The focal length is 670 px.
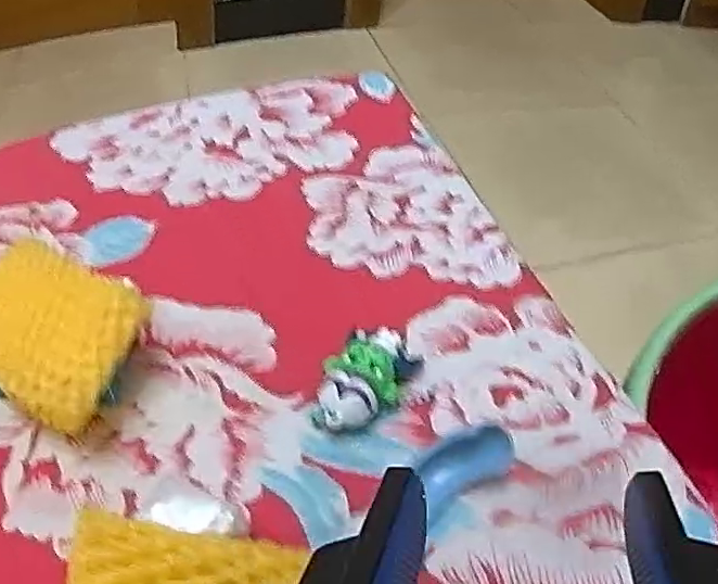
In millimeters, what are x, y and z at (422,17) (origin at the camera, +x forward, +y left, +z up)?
(1818, -152, 791)

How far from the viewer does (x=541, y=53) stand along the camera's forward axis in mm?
1696

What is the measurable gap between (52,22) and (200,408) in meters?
1.830

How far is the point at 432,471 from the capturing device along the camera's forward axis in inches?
8.59

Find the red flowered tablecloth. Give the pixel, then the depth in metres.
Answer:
[347,207], 0.331 metres

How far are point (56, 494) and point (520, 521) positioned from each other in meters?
0.169

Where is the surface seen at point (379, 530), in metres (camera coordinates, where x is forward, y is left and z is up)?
(0.093, -0.002, -0.034)

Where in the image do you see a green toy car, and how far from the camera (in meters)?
[363, 377], 0.236 meters

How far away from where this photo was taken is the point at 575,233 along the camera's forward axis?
117.8 cm

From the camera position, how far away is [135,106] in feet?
4.768

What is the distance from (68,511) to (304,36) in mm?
1668

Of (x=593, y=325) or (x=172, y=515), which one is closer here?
(x=172, y=515)

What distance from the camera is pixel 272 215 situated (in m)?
0.326

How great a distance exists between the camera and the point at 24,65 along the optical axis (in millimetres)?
1608

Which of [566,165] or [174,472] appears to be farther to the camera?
[566,165]

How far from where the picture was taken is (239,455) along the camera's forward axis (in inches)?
9.23

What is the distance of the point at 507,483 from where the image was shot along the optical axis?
0.225 m

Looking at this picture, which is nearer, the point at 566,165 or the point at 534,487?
the point at 534,487

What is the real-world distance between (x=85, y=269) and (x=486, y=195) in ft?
3.518
